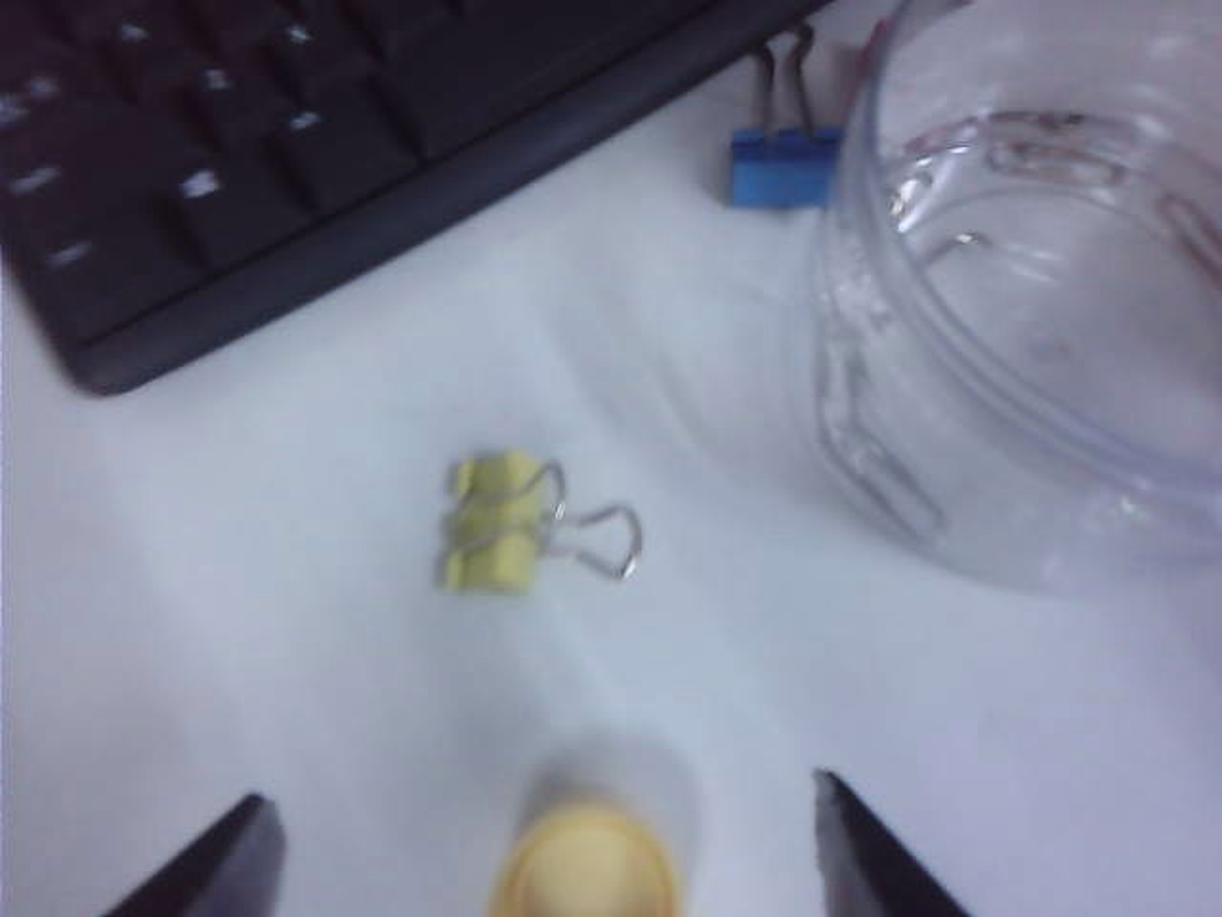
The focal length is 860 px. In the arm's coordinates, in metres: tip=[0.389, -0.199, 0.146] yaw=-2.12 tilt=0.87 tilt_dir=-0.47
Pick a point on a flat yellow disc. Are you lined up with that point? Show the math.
Flat yellow disc: pixel (587, 872)
Going straight down, the gripper lands at: (601, 803)
Error right in the image ~ -0.003 m
Error up in the image ~ -0.011 m
Image right, in the arm's axes = (cos(yaw), sin(yaw)) = (cos(-2.12), sin(-2.12)) = (-0.522, -0.853)
Image up, in the arm's axes = (-sin(yaw), cos(yaw)) = (0.853, -0.522)
Move = error right * image right + error up * image up = -0.003 * (-0.522, -0.853) + (-0.011) * (0.853, -0.522) = (-0.008, 0.008) m
Goal = tip + move = (0.389, -0.199) + (-0.008, 0.008) = (0.381, -0.191) m
Length of the move = sqrt((-0.008)**2 + 0.008**2) = 0.011 m
Lined up (within 0.02 m)? 0.011 < 0.02, so yes
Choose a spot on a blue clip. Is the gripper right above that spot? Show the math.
Blue clip: pixel (779, 165)
Going straight down, the gripper lands at: (601, 803)
Error right in the image ~ 0.035 m
Error up in the image ~ 0.128 m
Image right, in the arm's axes = (cos(yaw), sin(yaw)) = (cos(-2.12), sin(-2.12)) = (-0.522, -0.853)
Image up, in the arm's axes = (-sin(yaw), cos(yaw)) = (0.853, -0.522)
Move = error right * image right + error up * image up = 0.035 * (-0.522, -0.853) + 0.128 * (0.853, -0.522) = (0.091, -0.097) m
Goal = tip + move = (0.389, -0.199) + (0.091, -0.097) = (0.480, -0.296) m
Length of the move = sqrt(0.091**2 + (-0.097)**2) = 0.133 m
Lined up (within 0.02 m)? 0.133 >= 0.02, so no
